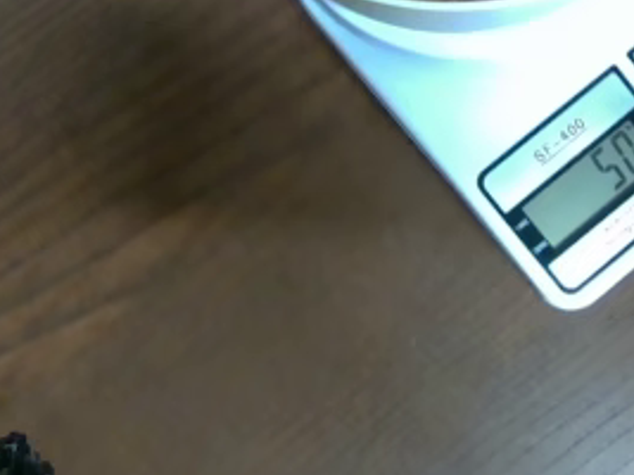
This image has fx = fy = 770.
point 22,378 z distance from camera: 0.319 metres
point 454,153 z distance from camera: 0.278 metres
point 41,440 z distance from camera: 0.315 metres
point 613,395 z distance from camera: 0.282 metres
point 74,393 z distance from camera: 0.315 metres
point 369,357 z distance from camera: 0.299 metres
